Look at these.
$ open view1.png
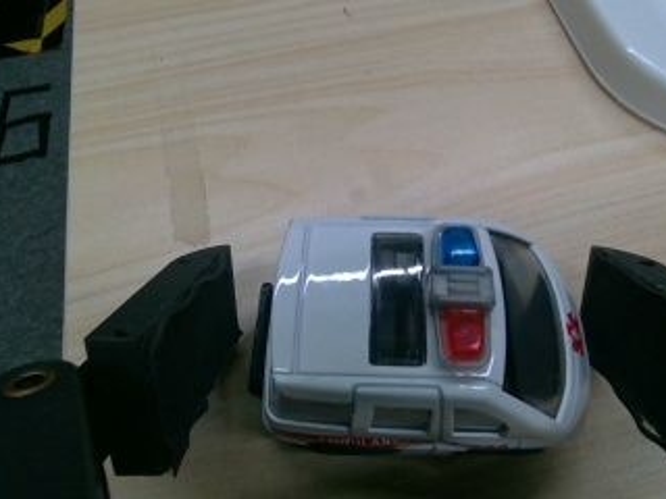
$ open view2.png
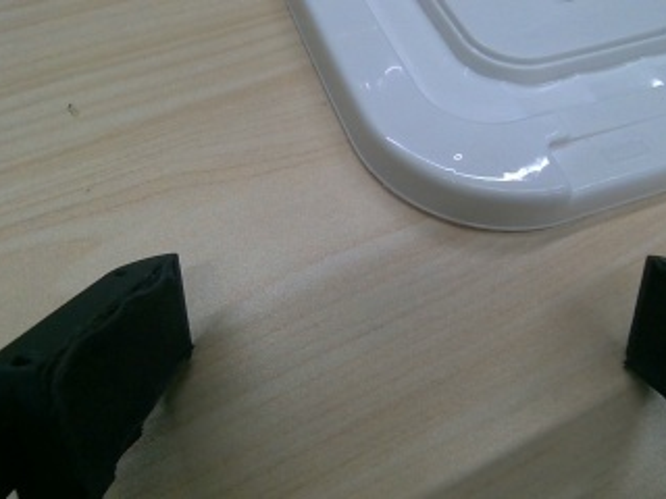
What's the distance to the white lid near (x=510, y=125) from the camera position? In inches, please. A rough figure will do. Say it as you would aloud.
four inches
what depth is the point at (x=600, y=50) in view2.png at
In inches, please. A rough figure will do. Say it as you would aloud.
five inches
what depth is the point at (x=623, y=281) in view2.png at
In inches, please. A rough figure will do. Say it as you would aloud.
four inches
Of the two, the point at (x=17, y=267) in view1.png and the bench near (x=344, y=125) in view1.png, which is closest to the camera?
the bench near (x=344, y=125) in view1.png
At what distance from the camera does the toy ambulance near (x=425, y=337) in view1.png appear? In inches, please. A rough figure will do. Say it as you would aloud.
three inches
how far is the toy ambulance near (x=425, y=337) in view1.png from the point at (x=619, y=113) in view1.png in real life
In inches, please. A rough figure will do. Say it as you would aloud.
four inches
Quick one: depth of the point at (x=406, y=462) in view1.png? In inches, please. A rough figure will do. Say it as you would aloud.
four inches
